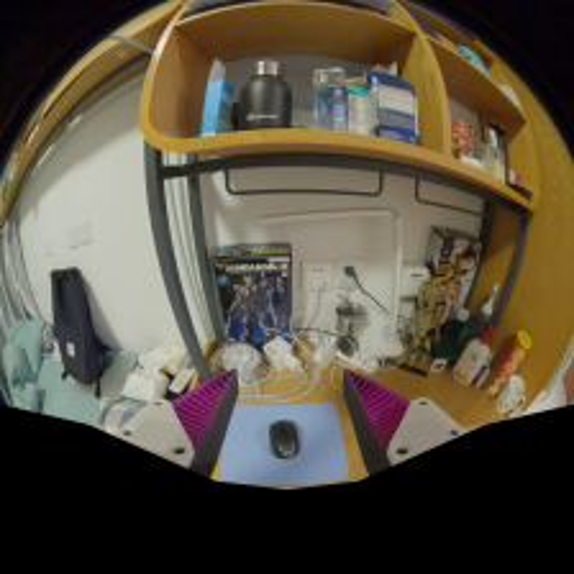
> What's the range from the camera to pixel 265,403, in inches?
19.6 inches from the camera.
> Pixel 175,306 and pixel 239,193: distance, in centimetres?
Straight line: 24.7 centimetres.
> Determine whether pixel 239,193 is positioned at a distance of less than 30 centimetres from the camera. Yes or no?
No.
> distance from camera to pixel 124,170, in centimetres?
44.0 centimetres.
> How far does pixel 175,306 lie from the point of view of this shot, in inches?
Looks like 15.5 inches.
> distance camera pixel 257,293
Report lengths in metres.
Depth: 0.557 metres.
